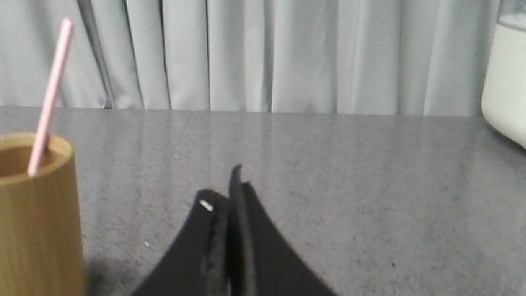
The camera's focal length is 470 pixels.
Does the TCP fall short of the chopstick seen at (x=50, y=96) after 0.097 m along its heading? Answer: yes
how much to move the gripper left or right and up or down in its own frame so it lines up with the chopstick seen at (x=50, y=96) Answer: It's 131 mm to the left and 55 mm down.
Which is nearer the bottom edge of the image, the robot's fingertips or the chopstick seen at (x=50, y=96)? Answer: The robot's fingertips are nearer the bottom of the image than the chopstick seen at (x=50, y=96).
